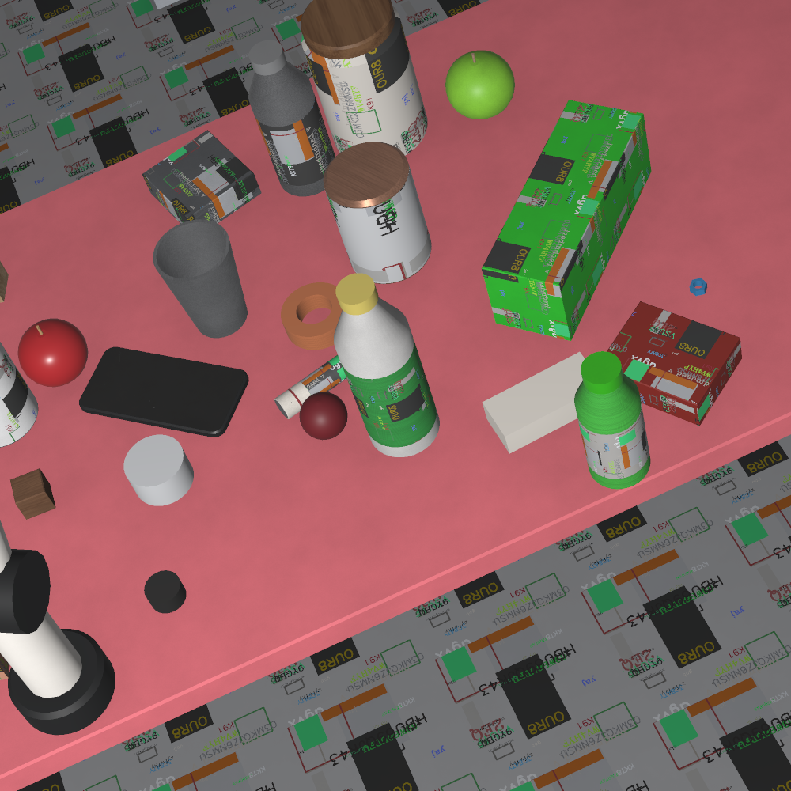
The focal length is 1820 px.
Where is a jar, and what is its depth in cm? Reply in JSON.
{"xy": [363, 73], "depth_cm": 158.3}
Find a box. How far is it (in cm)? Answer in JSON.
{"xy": [202, 181], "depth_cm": 167.7}
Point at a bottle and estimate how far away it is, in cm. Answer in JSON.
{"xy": [611, 422], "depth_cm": 135.5}
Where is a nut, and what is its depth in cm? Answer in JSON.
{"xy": [697, 283], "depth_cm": 152.4}
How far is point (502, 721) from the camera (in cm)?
212.3
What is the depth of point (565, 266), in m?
1.471
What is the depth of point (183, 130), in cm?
280.9
